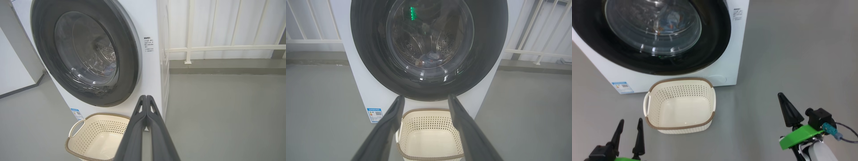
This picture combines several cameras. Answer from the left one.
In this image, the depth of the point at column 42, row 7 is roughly 34 centimeters.
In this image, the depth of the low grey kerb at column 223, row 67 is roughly 102 centimeters.
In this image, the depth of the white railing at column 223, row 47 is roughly 104 centimeters.
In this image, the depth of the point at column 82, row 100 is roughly 52 centimeters.
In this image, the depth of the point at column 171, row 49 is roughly 111 centimeters.
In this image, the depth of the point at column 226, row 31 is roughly 98 centimeters.
